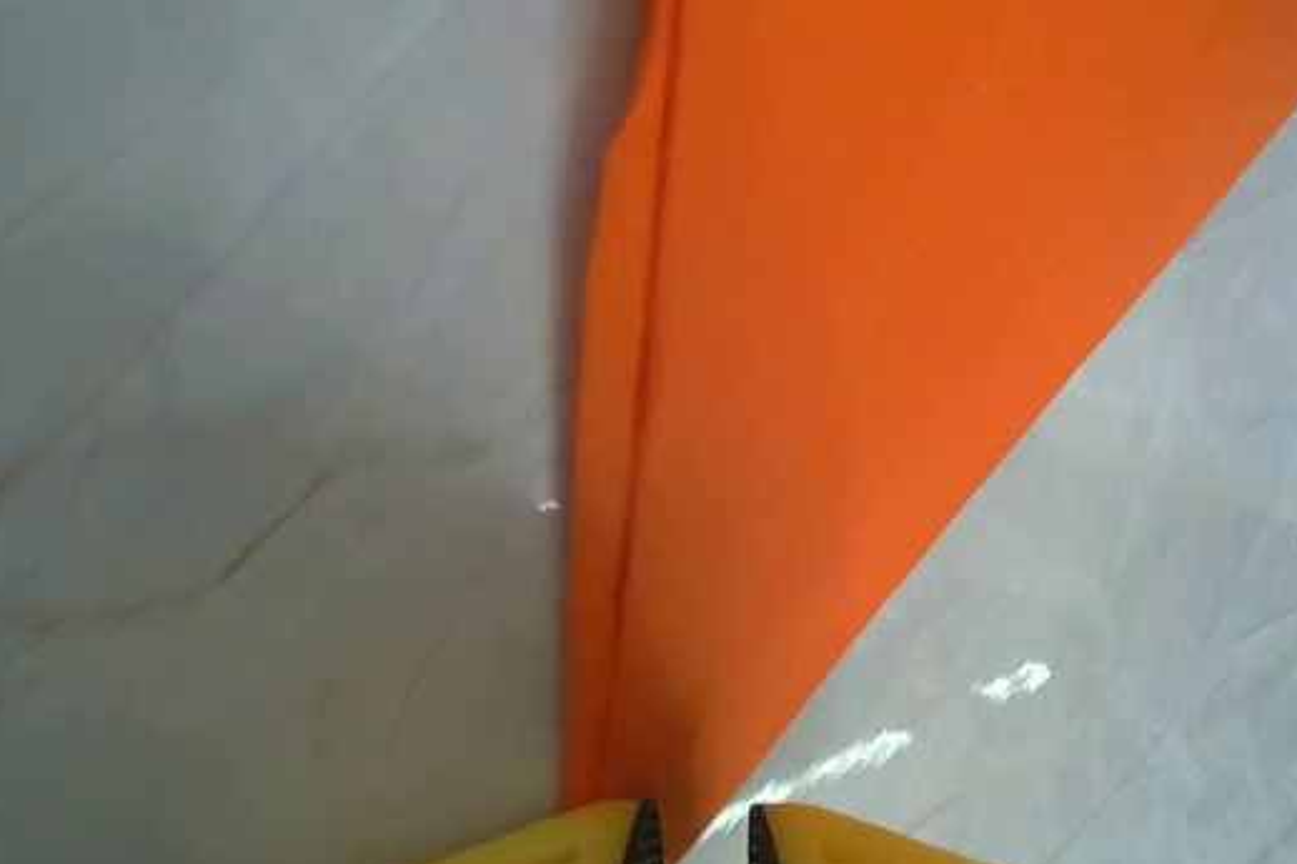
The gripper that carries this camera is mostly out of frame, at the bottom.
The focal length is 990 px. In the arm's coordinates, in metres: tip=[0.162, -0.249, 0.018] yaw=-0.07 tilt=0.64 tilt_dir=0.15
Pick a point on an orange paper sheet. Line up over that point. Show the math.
Orange paper sheet: at (942, 108)
Going straight down, the gripper lands at: (676, 831)
Error right in the image ≈ 0.028 m
Error up in the image ≈ 0.067 m
Image right, in the arm's axes = (cos(yaw), sin(yaw)) = (cos(-0.07), sin(-0.07)) = (0.998, -0.070)
Image up, in the arm's axes = (-sin(yaw), cos(yaw)) = (0.070, 0.998)
Move = error right · image right + error up · image up = 0.028 · (0.998, -0.070) + 0.067 · (0.070, 0.998) = (0.033, 0.065) m
Goal = tip + move = (0.162, -0.249) + (0.033, 0.065) = (0.195, -0.184) m
Distance to move = √(0.033² + 0.065²) = 0.073 m
Lined up before moving (within 0.02 m)? 0.073 ≥ 0.02, so no
